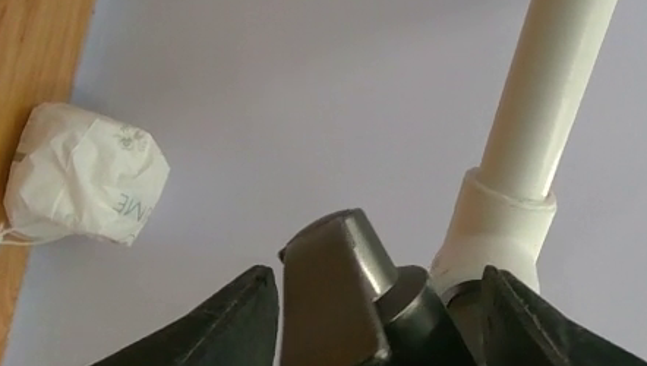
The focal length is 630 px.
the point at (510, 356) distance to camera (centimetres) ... 11.3
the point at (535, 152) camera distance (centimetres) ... 20.0
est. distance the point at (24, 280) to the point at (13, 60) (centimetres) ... 24.5
